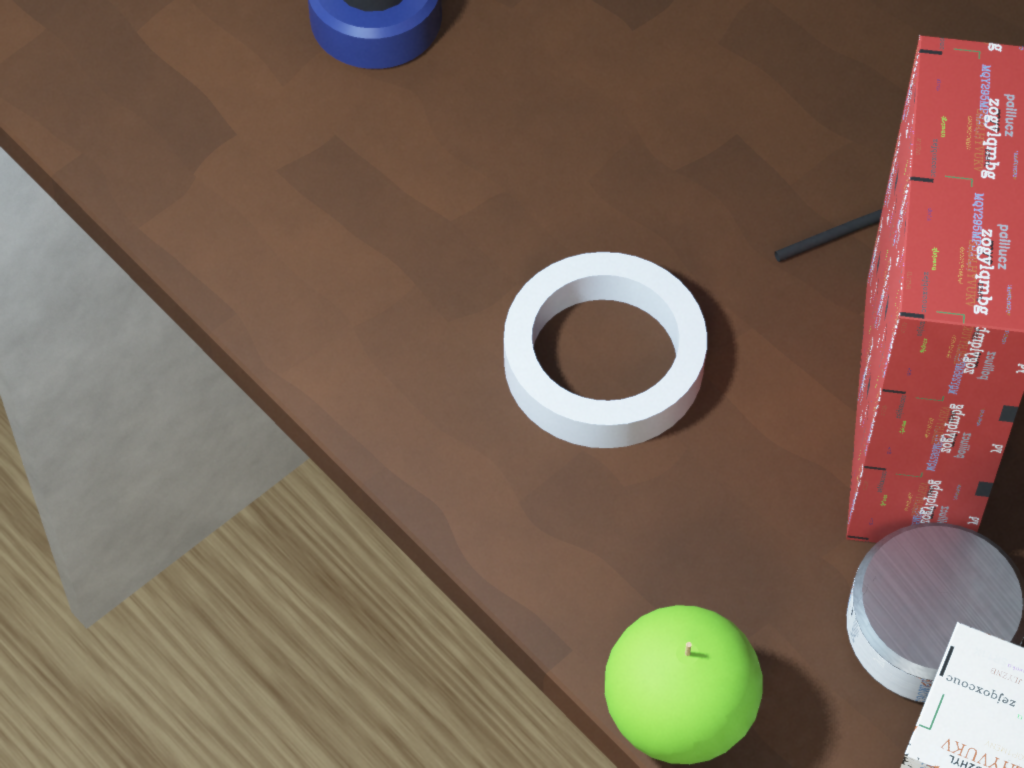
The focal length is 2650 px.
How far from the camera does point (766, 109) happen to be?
1.464m

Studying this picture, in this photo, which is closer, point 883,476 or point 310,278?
point 883,476

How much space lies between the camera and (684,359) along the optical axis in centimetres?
135.4

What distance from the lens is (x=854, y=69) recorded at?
1.478 m

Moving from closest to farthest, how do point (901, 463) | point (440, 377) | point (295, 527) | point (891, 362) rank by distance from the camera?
point (891, 362) → point (901, 463) → point (440, 377) → point (295, 527)

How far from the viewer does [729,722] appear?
4.011 feet

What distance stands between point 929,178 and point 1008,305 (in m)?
0.073

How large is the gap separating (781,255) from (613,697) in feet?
0.956

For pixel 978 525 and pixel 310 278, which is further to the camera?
pixel 310 278

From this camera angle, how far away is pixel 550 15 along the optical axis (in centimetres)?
149.7

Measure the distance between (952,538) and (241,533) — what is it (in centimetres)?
99.2

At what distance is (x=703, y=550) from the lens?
1.325m

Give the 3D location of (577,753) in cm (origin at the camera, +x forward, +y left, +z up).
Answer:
(208.0, -5.1, -29.0)

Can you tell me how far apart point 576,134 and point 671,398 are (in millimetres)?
189

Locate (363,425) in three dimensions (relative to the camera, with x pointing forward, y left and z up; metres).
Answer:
(1.361, 0.076, -0.021)

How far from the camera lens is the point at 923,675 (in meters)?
1.255

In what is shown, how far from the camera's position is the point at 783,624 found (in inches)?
51.35
